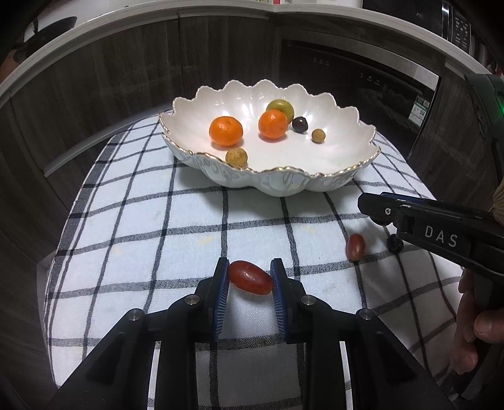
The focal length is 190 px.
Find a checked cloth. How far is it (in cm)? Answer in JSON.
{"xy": [142, 237], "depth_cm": 17.0}
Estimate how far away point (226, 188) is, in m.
0.22
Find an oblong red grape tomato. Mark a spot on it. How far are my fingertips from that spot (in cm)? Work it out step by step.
Where the fingertips would meet: pixel (249, 265), depth ~ 13.1 cm
Oblong red grape tomato: pixel (250, 281), depth ~ 10.8 cm
Ahead = object depth - fingertip depth = 10.8 - 13.1 = -2.3 cm
Right of the fingertips ~ 0.1 cm
Down from the fingertips ~ 0.4 cm
Total distance = sqrt(ahead**2 + right**2 + down**2) = sqrt((-2.3)**2 + 0.1**2 + 0.4**2) = 2.3 cm
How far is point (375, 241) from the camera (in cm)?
17.4
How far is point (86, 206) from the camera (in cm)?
18.6
